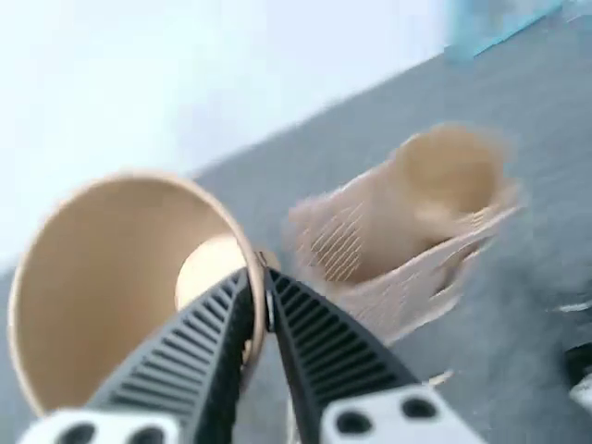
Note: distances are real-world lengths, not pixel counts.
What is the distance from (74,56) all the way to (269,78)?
217 millimetres

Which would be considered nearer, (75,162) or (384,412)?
(384,412)

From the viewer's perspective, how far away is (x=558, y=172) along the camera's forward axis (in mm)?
473

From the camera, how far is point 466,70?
610 mm

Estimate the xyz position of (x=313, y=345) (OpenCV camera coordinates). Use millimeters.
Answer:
(4, 28, 94)

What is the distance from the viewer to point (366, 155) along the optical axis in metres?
0.53

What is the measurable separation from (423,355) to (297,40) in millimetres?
380

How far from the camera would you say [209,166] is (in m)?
0.56

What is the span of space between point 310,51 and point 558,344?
1.363ft

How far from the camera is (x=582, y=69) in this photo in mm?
576

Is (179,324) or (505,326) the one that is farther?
(505,326)

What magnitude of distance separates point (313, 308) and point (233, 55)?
0.43m

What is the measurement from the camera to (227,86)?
496 millimetres

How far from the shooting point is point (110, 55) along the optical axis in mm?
410

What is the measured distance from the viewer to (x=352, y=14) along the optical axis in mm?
523

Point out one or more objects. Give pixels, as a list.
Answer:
- paper cup [103,278]

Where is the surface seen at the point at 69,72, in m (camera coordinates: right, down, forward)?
(-0.214, -0.143, 0.401)

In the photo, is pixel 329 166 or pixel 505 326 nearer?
pixel 505 326
